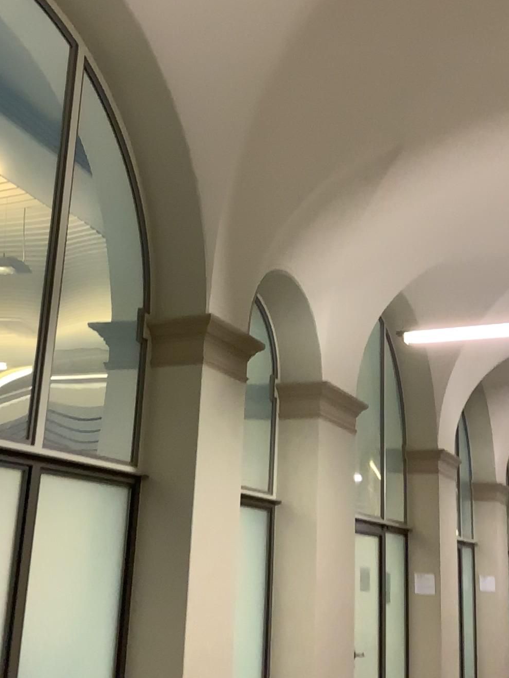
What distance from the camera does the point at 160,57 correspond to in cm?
414

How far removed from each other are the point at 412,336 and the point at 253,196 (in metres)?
1.19

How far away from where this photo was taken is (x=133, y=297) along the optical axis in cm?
475

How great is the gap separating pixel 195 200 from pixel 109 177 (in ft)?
1.61

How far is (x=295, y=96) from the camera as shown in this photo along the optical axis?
448 centimetres

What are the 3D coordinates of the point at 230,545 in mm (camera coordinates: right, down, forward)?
(-135, 1140, 4553)

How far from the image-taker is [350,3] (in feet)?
13.6

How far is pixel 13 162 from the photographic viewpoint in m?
3.69

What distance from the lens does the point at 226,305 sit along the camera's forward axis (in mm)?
4680

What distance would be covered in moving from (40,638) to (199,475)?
3.78 feet

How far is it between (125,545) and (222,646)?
0.76 meters

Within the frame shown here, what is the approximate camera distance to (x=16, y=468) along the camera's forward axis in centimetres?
353

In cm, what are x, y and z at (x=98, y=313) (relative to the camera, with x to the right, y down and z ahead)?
(-82, -14, 428)

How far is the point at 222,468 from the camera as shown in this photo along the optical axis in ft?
14.9

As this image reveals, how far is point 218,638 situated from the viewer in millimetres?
4378

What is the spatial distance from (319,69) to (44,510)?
2.67 meters

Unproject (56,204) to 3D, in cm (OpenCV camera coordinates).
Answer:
(-96, -65, 393)
